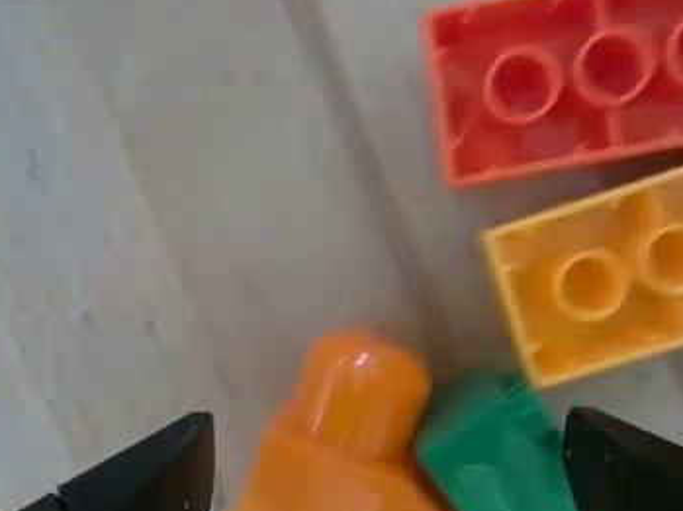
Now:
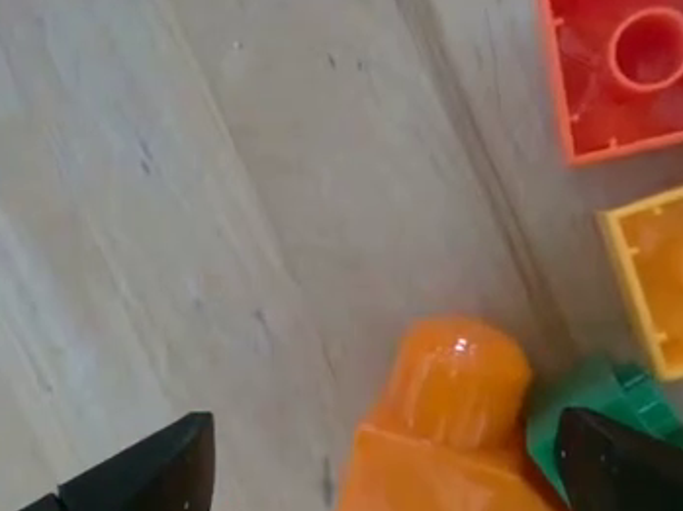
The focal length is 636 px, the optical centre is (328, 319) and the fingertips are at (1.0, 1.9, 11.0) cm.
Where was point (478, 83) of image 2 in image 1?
[369, 106]
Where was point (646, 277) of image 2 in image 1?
[520, 292]
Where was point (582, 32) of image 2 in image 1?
[463, 65]
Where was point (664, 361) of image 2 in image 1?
[536, 370]
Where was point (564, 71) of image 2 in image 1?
[447, 99]
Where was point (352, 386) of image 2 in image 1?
[246, 399]
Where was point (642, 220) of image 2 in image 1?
[516, 239]
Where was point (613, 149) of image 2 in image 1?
[490, 174]
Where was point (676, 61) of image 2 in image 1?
[543, 98]
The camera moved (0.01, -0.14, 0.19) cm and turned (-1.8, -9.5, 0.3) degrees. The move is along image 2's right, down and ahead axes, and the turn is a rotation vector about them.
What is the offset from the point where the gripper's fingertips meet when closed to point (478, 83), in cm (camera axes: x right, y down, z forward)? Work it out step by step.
Match in image 1: (369, 106)
Lens distortion: small
Corrected for the turn = (369, 106) rotated by (1.8, 9.5, -0.3) degrees = (477, 77)
Parallax in y = 77 - 83 = -6 px, too small to triangulate
Estimated depth ~ 12.0 cm
Right of the camera = (x - centre x) * depth / focal length = (478 - 328) * 12.0 / 636 = 2.8 cm
Down from the camera = (y - centre y) * depth / focal length = (83 - 319) * 12.0 / 636 = -4.5 cm
Offset = (right, down, depth) - fingertips = (2.8, -4.5, 12.0) - (1.0, 1.9, 11.0) = (1.8, -6.4, 1.0) cm
Would the fingertips close on that exact spot? no
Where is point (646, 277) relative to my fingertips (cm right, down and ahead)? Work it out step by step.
Match in image 1: (520, 292)
Lens distortion: small
Corrected for the turn = (520, 292) rotated by (1.8, 9.5, -0.3) degrees = (643, 268)
Parallax in y = 268 - 277 = -9 px, too small to triangulate
Estimated depth ~ 10.0 cm
Right of the camera = (x - centre x) * depth / focal length = (646 - 328) * 10.0 / 636 = 5.0 cm
Down from the camera = (y - centre y) * depth / focal length = (277 - 319) * 10.0 / 636 = -0.7 cm
Offset = (right, down, depth) - fingertips = (5.0, -0.7, 10.0) - (1.0, 1.9, 11.0) = (4.0, -2.6, -1.0) cm
Would the fingertips close on that exact spot? no
